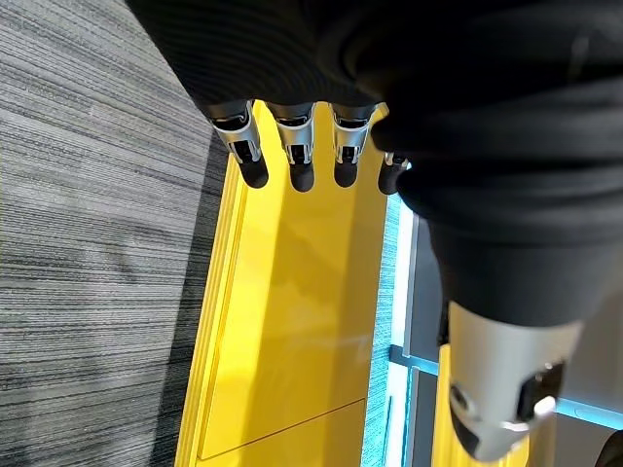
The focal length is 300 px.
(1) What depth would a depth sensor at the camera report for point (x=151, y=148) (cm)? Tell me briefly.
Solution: About 49.4 centimeters from the camera.
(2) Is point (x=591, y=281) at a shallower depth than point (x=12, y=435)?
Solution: Yes.
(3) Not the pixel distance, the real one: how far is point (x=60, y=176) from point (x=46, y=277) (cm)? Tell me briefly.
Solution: Close to 13.5 centimeters.
